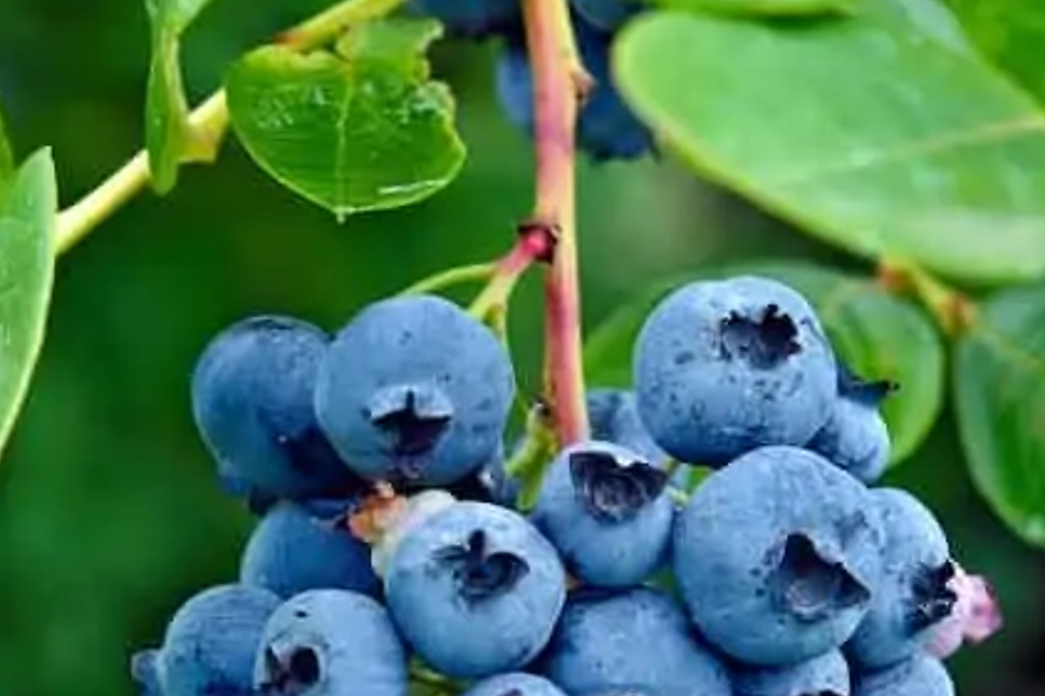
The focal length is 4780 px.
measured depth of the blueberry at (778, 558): 0.311 meters.
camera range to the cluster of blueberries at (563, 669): 0.318 meters.
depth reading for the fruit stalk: 0.324 meters.
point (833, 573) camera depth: 0.312 meters.
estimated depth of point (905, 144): 0.293 meters.
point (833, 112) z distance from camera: 0.290 meters.
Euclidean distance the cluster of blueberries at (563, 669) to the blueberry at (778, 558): 0.018 meters.
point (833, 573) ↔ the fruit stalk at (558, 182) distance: 0.034 meters.
